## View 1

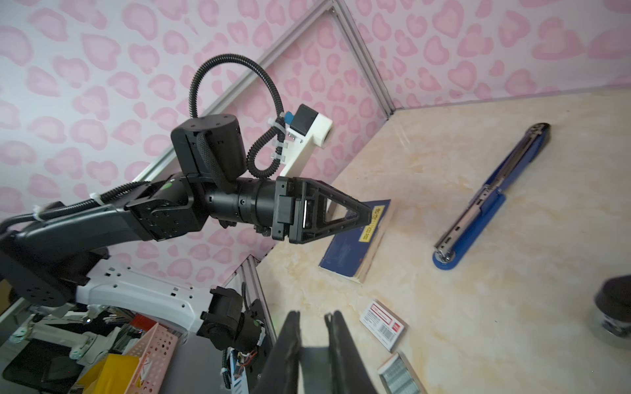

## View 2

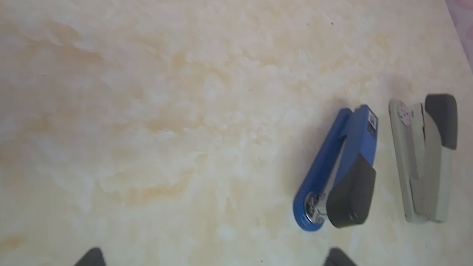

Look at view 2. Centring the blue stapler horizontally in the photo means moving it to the left.
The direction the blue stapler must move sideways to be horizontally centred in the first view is left.
